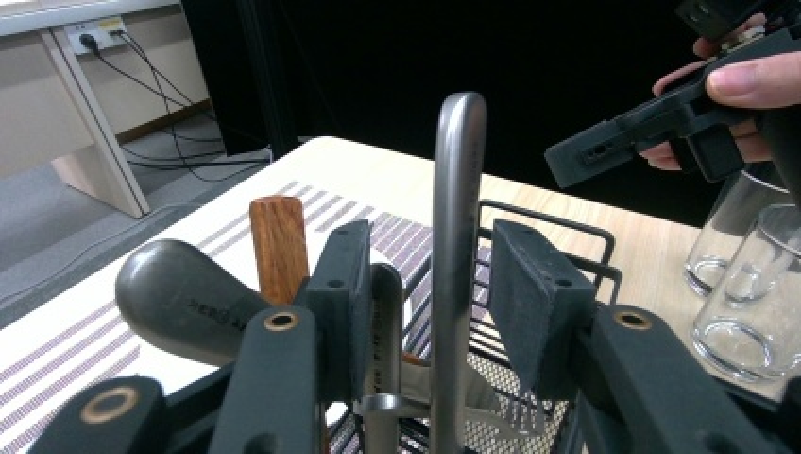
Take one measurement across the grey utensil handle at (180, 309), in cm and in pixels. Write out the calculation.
Physical size: about 1.8 cm
Edges: (157, 346), (212, 260)
Apparent size = sqrt((212 - 157)^2 + (346 - 260)^2) = 102 px
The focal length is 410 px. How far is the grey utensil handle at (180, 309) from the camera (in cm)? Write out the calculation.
Distance = focal length * physical size / apparent size = 410 * 1.8 / 102 = 7.2 cm
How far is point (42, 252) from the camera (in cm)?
145.8
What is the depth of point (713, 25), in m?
0.203
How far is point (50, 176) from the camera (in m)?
1.896
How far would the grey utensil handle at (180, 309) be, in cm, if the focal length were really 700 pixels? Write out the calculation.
Distance = focal length * physical size / apparent size = 700 * 1.8 / 102 = 12.4 cm
